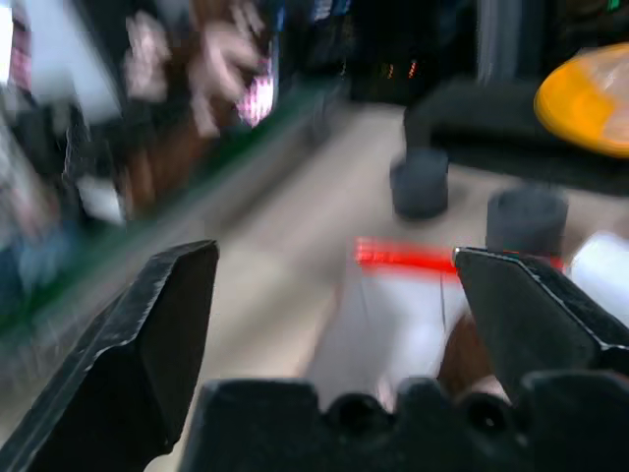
Please compare the spot at pixel (589,411) and the spot at pixel (535,230) and say which is nearer to the camera.

the spot at pixel (589,411)

How far is the spot at pixel (290,193) from me, looking through this camera in mm? Roughly is fine.

around 590 millimetres

How far back from the lens is the spot at pixel (137,451) in mm? Roughly is fine.

around 64 millimetres

What's the distance to the spot at pixel (239,213) from the camera position in mm? Roughly is fine.

around 579 millimetres

Could you check if the spot at pixel (16,365) is closer to the camera than 160 millimetres? (Y/N)

N

Quick check: how far is the spot at pixel (517,383) from the spot at pixel (589,411) in mm? Roughly is fine.

around 32 millimetres

If I'm looking through this camera, how far away is the spot at pixel (517,383) in mm? Roughly is fine.

around 77 millimetres

